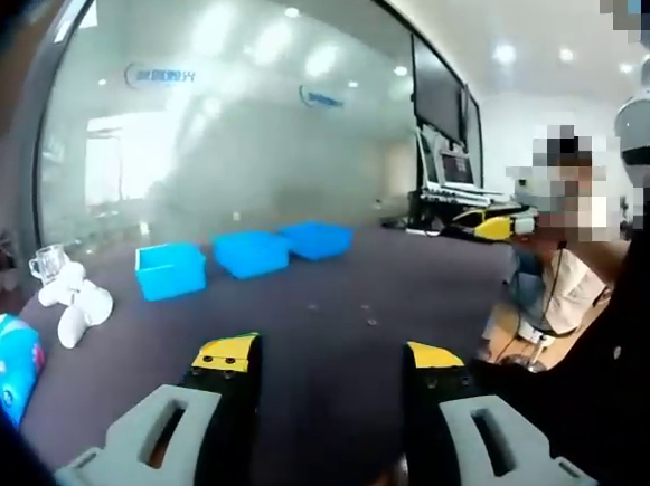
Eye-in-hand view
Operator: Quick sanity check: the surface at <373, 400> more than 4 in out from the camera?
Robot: yes
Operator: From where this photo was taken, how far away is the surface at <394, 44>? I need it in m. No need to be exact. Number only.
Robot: 1.10
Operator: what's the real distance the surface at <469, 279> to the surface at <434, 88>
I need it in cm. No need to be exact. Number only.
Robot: 80
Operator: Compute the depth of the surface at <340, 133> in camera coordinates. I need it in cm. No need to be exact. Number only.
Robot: 96
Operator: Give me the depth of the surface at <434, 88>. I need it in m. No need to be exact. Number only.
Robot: 0.74
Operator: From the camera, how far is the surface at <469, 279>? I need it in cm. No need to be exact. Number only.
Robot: 37
